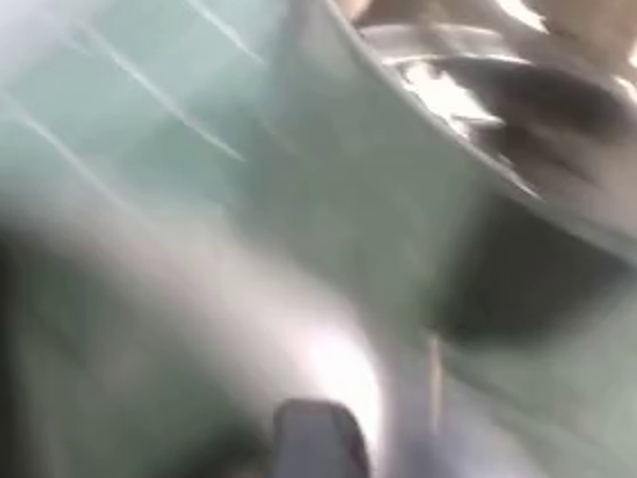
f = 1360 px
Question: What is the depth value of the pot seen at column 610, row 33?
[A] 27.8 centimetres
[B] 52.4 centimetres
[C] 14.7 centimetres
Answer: [B]

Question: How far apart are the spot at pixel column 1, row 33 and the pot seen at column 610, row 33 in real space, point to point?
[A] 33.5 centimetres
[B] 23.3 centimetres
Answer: [B]

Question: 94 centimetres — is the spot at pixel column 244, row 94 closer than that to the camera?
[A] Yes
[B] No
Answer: [A]

